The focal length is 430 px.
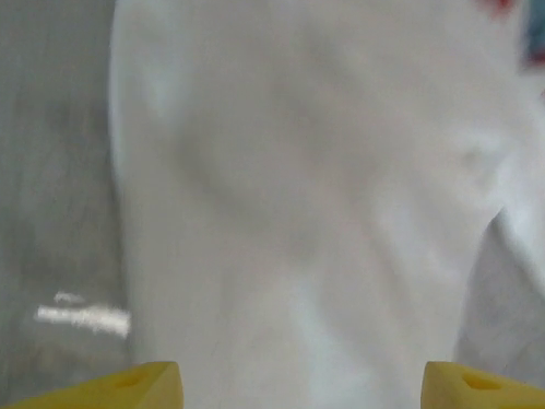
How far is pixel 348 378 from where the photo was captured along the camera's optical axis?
195mm

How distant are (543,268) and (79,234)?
0.760 feet

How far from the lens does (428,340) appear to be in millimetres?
208

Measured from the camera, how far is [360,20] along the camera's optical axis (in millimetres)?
170

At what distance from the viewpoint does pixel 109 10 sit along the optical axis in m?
0.141

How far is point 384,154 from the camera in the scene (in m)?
0.183

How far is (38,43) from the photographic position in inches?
5.37

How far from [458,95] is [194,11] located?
0.119 meters

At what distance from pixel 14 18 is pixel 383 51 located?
0.425 feet

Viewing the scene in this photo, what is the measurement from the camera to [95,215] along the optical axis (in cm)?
14.9

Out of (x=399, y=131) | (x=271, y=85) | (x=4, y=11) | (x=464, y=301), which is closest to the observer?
(x=4, y=11)

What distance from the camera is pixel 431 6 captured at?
7.05 inches

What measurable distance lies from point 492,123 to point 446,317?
98 mm

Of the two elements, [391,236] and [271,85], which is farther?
[391,236]

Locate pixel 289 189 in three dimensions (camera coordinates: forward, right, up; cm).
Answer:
(17.1, 0.7, 0.6)

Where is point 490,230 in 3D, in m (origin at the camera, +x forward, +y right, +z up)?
(0.210, 0.110, -0.013)

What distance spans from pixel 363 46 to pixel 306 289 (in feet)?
0.334

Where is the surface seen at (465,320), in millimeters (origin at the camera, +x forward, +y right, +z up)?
(215, 101, -60)

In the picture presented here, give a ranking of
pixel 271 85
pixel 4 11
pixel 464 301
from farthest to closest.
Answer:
pixel 464 301 → pixel 271 85 → pixel 4 11

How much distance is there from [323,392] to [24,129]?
0.519 ft

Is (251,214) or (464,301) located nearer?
(251,214)

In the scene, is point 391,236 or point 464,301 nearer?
point 391,236

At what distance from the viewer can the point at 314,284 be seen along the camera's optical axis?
0.181 m
